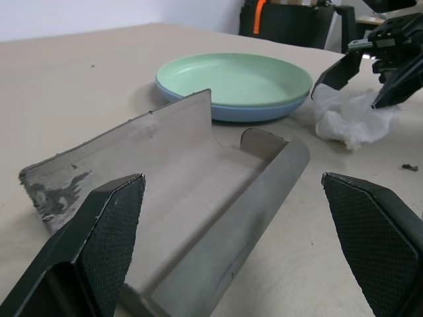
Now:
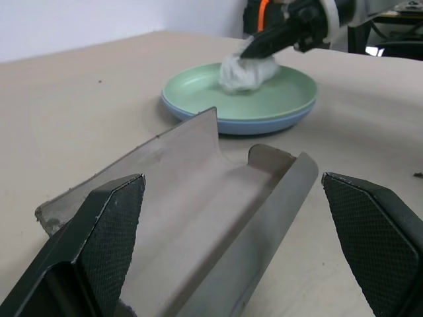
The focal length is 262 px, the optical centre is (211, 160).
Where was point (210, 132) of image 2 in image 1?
[204, 114]
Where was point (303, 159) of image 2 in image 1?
[295, 143]
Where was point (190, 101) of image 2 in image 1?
[184, 88]
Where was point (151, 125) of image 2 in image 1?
[143, 109]
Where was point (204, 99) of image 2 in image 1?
[198, 87]
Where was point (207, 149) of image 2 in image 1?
[200, 132]
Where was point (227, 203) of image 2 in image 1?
[218, 183]
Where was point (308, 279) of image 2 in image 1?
[297, 257]
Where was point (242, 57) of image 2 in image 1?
moved
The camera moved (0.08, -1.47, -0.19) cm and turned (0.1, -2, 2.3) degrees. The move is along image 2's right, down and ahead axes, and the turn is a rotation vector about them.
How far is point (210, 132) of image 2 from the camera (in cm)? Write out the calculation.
Same point in image 1: (204, 114)
Lens distortion: small
With the camera's turn undone = (204, 114) rotated by (-0.1, 2, -2.3) degrees = (211, 115)
Shift in y = 115 − 132 = -17 px
Pixels from centre = 115 − 160 = -45 px
Depth = (focal length × move down − pixels from centre × move ahead) ÷ shift = (262 × (-1.47) − (-45) × (-0.19)) ÷ (-17) = (-385.14 − 8.55) ÷ (-17) = -393.69 ÷ (-17) = 23.2 cm
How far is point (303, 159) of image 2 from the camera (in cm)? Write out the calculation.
Same point in image 1: (295, 143)
Lens distortion: small
With the camera's turn undone = (295, 143) rotated by (-0.1, 2, -2.3) degrees = (304, 140)
Shift in y = 140 − 159 = -19 px
Pixels from centre = 140 − 160 = -20 px
Depth = (focal length × move down − pixels from centre × move ahead) ÷ shift = (262 × (-1.47) − (-20) × (-0.19)) ÷ (-19) = (-385.14 − 3.8) ÷ (-19) = -388.94 ÷ (-19) = 20.5 cm
